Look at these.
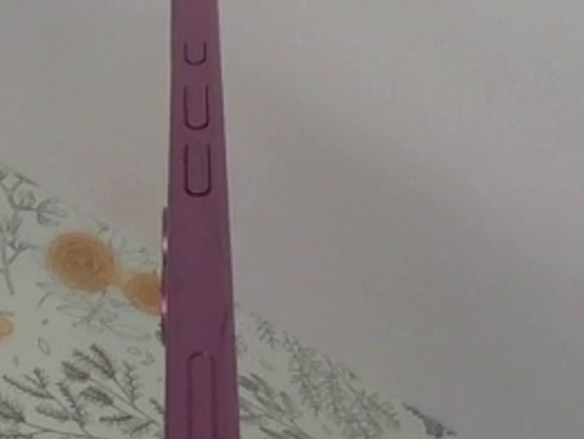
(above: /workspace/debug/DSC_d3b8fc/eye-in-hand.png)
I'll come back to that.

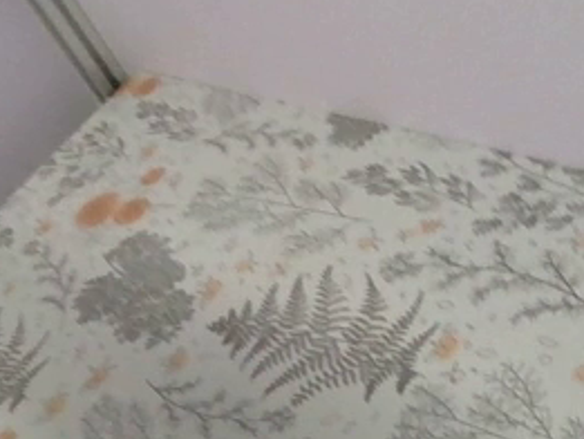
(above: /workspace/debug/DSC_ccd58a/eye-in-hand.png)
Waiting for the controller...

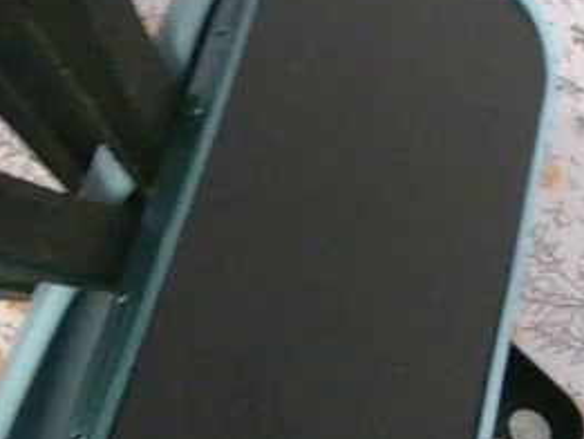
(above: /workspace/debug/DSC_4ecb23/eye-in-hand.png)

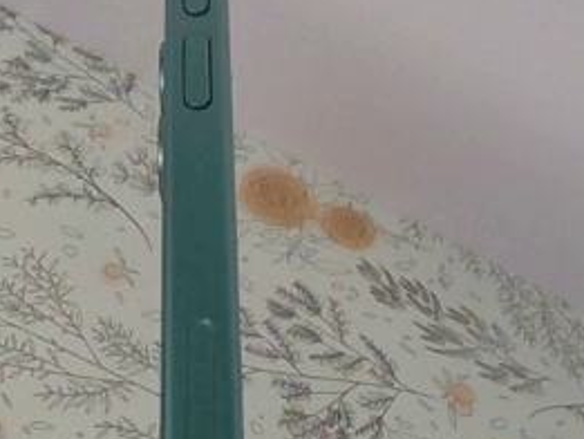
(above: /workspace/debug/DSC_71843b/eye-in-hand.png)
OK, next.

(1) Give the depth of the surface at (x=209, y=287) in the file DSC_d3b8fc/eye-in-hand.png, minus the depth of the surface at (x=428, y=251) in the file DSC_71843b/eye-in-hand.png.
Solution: -403 mm
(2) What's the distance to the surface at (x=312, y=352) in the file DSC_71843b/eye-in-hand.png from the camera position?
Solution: 447 mm
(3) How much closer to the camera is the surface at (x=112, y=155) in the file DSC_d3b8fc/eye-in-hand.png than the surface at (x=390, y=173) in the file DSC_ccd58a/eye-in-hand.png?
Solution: 151 mm
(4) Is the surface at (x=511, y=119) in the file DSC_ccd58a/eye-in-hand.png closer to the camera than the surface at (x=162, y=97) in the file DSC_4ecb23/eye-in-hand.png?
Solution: no
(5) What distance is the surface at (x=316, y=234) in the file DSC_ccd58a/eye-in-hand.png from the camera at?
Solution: 644 mm
